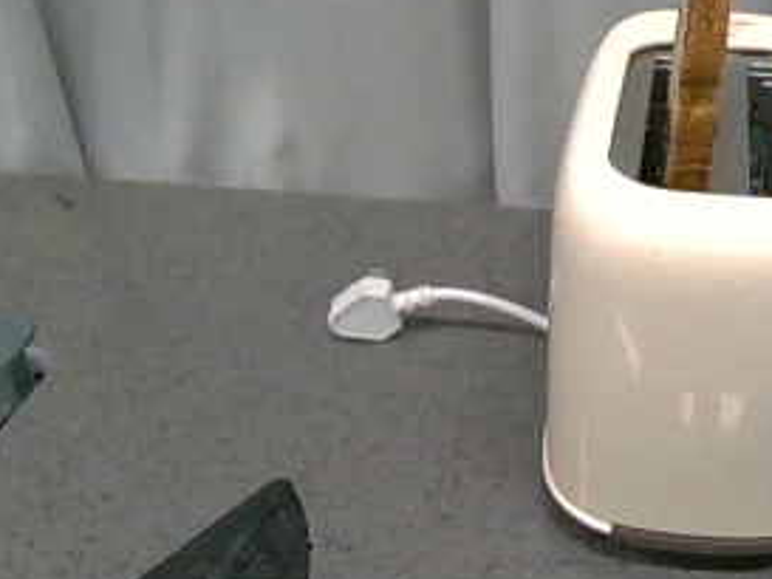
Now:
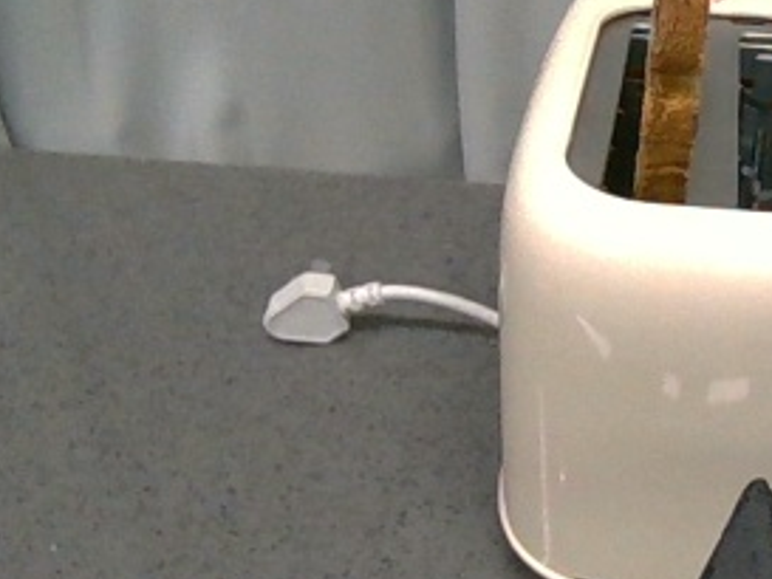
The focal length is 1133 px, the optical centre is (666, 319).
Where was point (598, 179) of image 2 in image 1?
[634, 173]
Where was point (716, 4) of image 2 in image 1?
[729, 37]
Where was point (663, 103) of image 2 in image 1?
[690, 110]
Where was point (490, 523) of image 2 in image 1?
[534, 486]
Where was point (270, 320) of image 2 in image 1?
[333, 319]
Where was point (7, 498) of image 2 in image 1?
[111, 467]
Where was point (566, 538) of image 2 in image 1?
[603, 486]
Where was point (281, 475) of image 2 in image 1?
[349, 448]
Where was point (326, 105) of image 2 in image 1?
[373, 136]
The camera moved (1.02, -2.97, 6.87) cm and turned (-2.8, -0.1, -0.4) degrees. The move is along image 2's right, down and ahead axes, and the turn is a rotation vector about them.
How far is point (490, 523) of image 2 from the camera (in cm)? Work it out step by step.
Match in image 1: (534, 486)
Lens distortion: small
Without the rotation = (534, 486) rotated by (2.8, 0.1, 0.4) degrees = (536, 429)
Disparity in y = 429 - 523 = -94 px
Pixels from centre = 429 - 319 = 110 px
Depth = (focal length * move down - pixels from centre * move ahead) / disparity = (1133 * (-2.97) - 110 * 6.87) / (-94) = (-3365.01 - 755.7) / (-94) = -4120.71 / (-94) = 43.8 cm
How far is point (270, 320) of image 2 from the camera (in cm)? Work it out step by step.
Match in image 1: (333, 319)
Lens distortion: small
Without the rotation = (333, 319) rotated by (2.8, 0.1, 0.4) degrees = (335, 261)
Disparity in x = 335 - 270 = 65 px
Pixels from centre = 335 - 666 = -331 px
Depth = (focal length * move right - pixels from centre * move ahead) / disparity = (1133 * 1.02 - (-331) * 6.87) / 65 = (1155.66 - (-2273.97)) / 65 = 3429.63 / 65 = 52.8 cm
